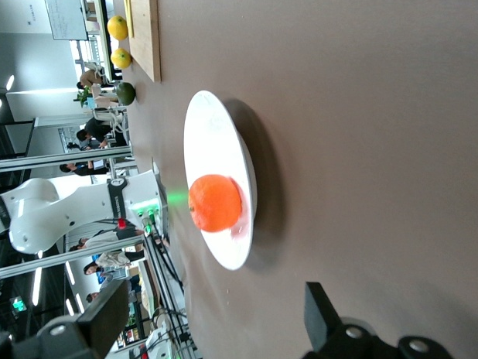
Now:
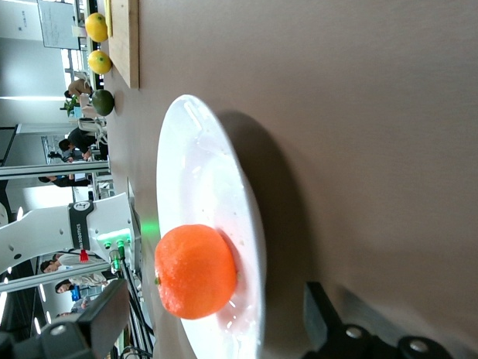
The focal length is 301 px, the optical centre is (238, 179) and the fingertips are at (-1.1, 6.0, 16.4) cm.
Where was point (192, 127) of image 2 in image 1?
[207, 111]
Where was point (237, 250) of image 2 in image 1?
[241, 188]
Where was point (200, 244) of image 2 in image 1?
[217, 183]
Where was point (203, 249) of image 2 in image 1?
[219, 187]
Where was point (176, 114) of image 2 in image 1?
[197, 103]
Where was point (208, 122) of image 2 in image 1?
[217, 106]
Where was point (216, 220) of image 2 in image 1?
[226, 172]
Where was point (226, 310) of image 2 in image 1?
[234, 228]
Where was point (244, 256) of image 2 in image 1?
[244, 190]
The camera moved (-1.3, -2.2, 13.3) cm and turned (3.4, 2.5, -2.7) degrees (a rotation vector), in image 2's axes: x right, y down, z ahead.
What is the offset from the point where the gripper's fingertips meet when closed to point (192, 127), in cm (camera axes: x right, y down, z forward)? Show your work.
In image 1: (207, 111)
Lens distortion: small
Without the rotation = (207, 111) rotated by (-3.4, -2.5, 2.7) degrees = (197, 128)
Disparity in x = 197 − 192 = 5 px, too small to triangulate
Depth by eye ≈ 23.1 cm
Right of the camera = (x − centre x) × depth ÷ focal length = (192 − 238) × 23.1 ÷ 301 = -3.5 cm
Down from the camera = (y − centre y) × depth ÷ focal length = (127 − 179) × 23.1 ÷ 301 = -4.0 cm
Offset = (right, down, depth) − fingertips = (-3.5, -4.0, 23.1) − (-1.1, 6.0, 16.4) = (-2.4, -10.0, 6.7) cm
Between the fingers? no
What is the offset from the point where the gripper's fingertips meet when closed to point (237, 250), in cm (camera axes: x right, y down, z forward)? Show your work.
In image 1: (241, 188)
Lens distortion: small
Without the rotation = (241, 188) rotated by (-3.4, -2.5, 2.7) degrees = (227, 206)
Disparity in y = 206 − 250 = -44 px
Pixels from centre = 206 − 179 = 27 px
Depth = (focal length × move down − pixels from centre × move ahead) ÷ disparity = (301 × (-2.2) − 27 × 13.3) ÷ (-44) = (-662.2 − 359.1) ÷ (-44) = -1021.3 ÷ (-44) = 23.2 cm
Right of the camera = (x − centre x) × depth ÷ focal length = (237 − 238) × 23.2 ÷ 301 = -0.1 cm
Down from the camera = (y − centre y) × depth ÷ focal length = (250 − 179) × 23.2 ÷ 301 = 5.5 cm
Offset = (right, down, depth) − fingertips = (-0.1, 5.5, 23.2) − (-1.1, 6.0, 16.4) = (1.0, -0.5, 6.8) cm
Between the fingers? no
